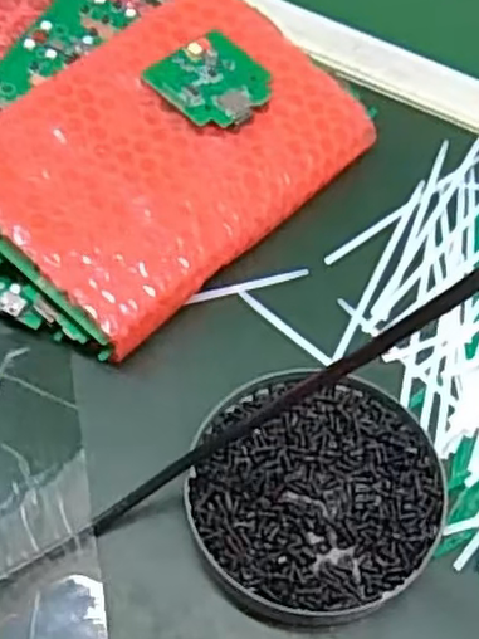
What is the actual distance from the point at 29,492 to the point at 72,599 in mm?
54

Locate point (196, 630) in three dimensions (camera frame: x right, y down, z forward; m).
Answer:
(-0.018, 0.132, 0.347)

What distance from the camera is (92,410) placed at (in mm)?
402

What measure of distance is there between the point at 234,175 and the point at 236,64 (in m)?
0.07

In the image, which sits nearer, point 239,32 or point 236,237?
point 236,237

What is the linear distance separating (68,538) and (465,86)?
368mm

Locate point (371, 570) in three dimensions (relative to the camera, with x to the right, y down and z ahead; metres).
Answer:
(0.056, 0.107, 0.351)

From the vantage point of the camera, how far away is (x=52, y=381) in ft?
1.34

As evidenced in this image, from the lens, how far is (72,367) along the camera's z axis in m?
0.41

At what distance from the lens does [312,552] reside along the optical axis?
13.97 inches

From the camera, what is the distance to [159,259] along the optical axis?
0.41m

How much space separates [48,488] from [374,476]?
147mm

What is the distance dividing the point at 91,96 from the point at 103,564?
0.780ft

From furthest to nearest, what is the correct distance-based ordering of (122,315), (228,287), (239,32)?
(239,32), (228,287), (122,315)

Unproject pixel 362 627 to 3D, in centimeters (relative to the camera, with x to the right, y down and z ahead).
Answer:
(5.3, 13.3, 35.2)

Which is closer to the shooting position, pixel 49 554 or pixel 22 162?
pixel 49 554

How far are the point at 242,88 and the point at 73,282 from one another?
0.14 meters

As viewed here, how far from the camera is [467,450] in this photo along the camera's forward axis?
1.278 feet

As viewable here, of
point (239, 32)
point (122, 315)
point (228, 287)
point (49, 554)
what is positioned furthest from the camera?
point (239, 32)

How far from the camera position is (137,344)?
410 mm

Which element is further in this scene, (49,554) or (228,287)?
(228,287)

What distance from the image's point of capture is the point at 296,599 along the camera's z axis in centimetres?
34.0

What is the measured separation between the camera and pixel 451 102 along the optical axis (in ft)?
1.75
